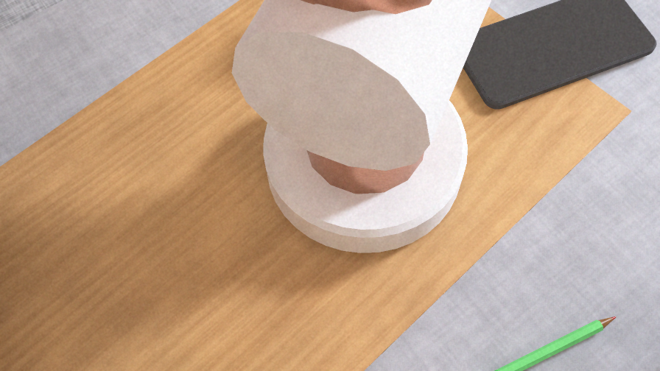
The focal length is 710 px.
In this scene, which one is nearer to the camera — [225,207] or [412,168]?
[412,168]

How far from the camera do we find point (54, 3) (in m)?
1.727

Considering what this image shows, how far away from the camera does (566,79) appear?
1.789ft

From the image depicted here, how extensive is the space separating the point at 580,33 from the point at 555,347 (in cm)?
25.8

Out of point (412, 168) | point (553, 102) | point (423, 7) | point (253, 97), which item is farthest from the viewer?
point (553, 102)

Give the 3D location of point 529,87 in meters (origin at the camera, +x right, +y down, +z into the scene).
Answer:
(0.153, -0.075, 0.542)

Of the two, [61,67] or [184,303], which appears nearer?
[184,303]

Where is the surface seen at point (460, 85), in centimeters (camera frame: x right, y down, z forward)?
(10.3, -7.8, 55.4)

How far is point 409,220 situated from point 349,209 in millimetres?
40

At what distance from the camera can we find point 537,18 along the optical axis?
22.55 inches

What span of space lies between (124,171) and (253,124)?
10.2cm

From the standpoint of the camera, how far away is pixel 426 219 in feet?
1.532

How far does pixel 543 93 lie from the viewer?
1.795ft

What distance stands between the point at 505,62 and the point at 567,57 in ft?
0.161

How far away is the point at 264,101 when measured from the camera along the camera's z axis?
0.379 meters

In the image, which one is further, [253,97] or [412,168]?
[412,168]

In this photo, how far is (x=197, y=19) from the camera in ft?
1.940

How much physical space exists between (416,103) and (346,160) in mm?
84

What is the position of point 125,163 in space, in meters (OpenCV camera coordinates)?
(-0.152, -0.016, 0.527)

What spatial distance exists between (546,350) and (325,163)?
0.610ft

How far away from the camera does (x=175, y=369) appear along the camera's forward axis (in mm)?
456

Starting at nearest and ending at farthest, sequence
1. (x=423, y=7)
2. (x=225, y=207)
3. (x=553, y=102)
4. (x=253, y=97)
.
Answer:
(x=423, y=7) → (x=253, y=97) → (x=225, y=207) → (x=553, y=102)

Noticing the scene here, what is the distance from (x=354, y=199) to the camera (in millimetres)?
471
